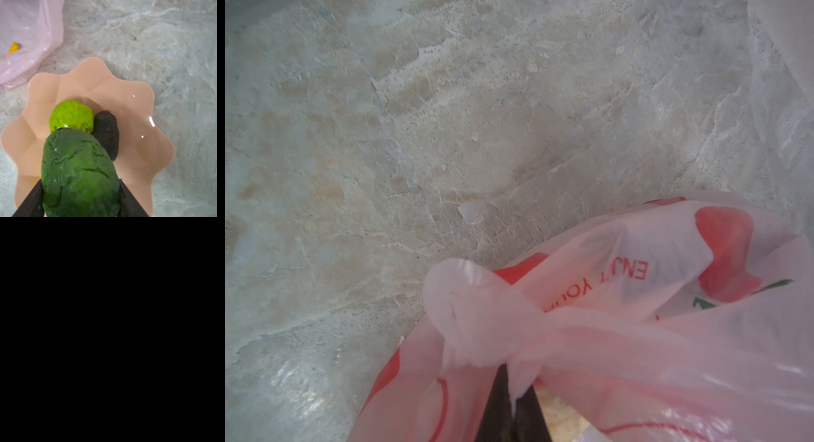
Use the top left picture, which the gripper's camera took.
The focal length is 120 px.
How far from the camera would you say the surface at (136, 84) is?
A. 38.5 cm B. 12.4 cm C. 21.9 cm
C. 21.9 cm
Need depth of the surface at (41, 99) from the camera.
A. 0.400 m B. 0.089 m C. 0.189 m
C. 0.189 m
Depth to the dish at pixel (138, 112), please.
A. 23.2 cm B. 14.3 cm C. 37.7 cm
A. 23.2 cm
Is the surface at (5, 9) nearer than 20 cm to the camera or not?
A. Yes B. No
B. No
